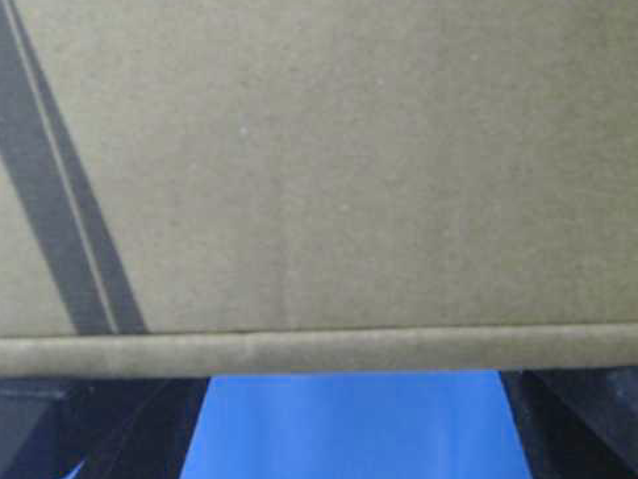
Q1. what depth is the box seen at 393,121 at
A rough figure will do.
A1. That's 3 inches.

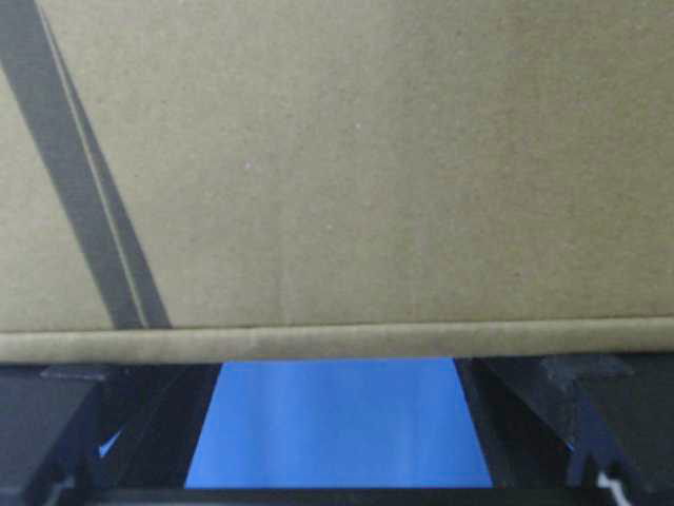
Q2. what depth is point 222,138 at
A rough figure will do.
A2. That's 3 inches.

